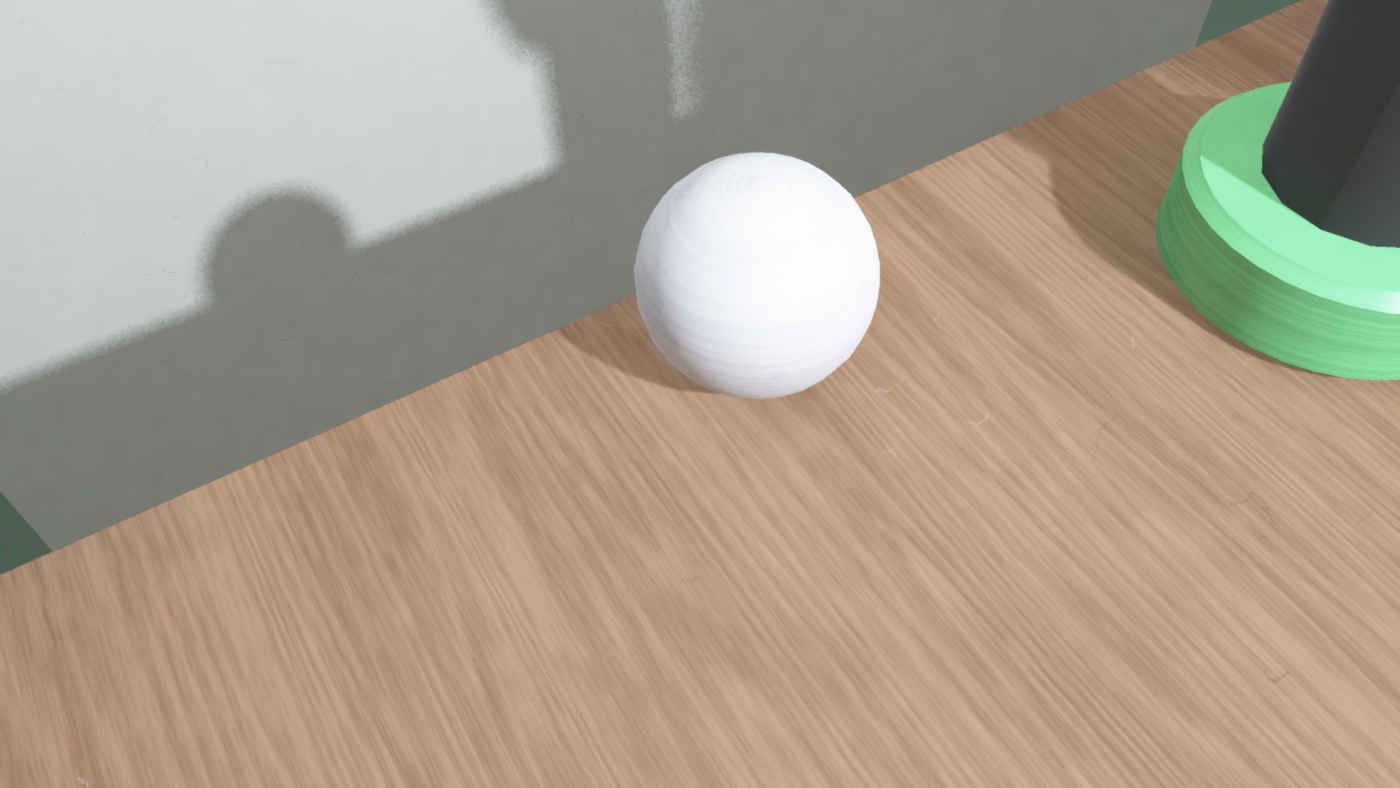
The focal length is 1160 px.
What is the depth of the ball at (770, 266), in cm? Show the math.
Physical size ≈ 6.4 cm
Edge pixels: (654, 344), (859, 208)
Size in the image = √((859 - 654)² + (344 - 208)²) = 246 px
Distance = focal length · physical size / size in the image = 1160 · 6.4 / 246 = 30.2 cm
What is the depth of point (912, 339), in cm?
34.5
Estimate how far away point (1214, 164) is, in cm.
34.0
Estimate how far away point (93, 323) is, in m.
0.656
